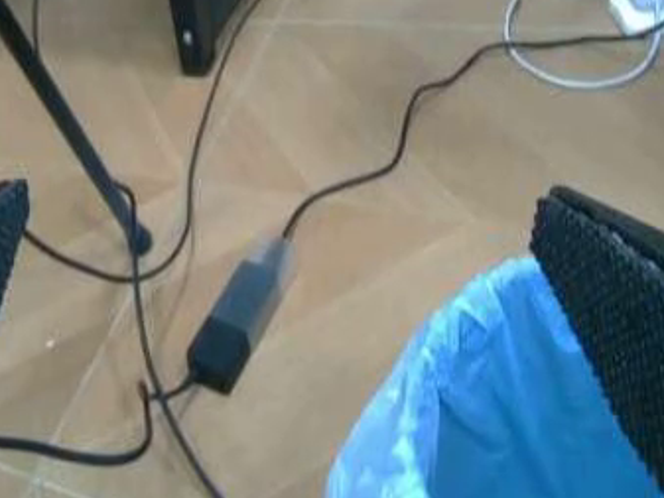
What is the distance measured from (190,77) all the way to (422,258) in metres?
0.529

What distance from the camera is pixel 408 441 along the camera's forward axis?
344 mm

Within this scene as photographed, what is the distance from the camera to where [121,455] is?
655 mm

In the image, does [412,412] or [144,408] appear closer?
[412,412]

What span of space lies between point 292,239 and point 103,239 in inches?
10.60

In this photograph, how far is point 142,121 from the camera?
1036 millimetres

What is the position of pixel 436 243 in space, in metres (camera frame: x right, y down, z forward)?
(0.124, -0.006, 0.810)

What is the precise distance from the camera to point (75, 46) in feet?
4.046

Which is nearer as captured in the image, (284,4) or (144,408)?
(144,408)

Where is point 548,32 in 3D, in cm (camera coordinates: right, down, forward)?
(34.5, -26.4, 108.3)

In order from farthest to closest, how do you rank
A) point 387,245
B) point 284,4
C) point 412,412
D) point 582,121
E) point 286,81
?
1. point 284,4
2. point 286,81
3. point 582,121
4. point 387,245
5. point 412,412

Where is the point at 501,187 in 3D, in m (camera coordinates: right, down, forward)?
(0.213, -0.060, 0.861)

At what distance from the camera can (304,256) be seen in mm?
814

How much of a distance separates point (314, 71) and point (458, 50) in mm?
235

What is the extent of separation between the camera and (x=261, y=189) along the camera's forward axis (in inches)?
35.50

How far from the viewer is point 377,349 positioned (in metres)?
0.718

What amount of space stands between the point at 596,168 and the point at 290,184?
0.394 m

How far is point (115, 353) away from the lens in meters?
0.739

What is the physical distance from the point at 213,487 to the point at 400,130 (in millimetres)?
497

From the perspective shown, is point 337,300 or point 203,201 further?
point 203,201

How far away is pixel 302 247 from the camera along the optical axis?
0.824 metres

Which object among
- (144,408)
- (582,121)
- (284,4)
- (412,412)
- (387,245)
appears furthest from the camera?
(284,4)

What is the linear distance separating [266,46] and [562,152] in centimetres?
52.3
